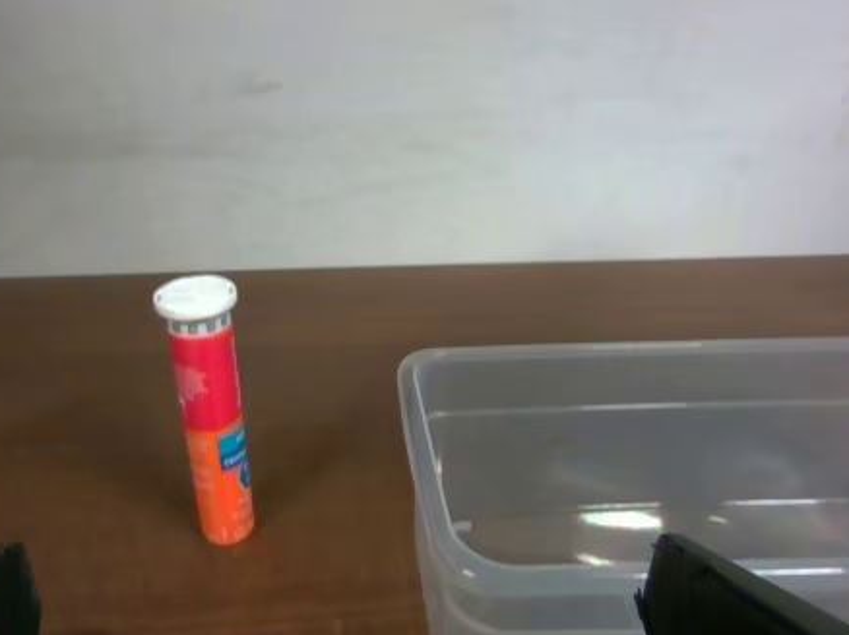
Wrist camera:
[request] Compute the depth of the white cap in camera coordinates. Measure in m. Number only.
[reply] 0.264
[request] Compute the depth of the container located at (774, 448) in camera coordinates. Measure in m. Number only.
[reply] 0.331
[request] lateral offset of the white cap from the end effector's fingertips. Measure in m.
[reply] 0.062 left
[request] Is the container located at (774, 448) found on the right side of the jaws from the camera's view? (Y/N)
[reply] Y.
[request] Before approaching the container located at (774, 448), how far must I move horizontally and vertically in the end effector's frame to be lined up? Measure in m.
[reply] 0.227 right, 0.120 down
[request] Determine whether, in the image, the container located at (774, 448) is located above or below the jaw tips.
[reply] Above.
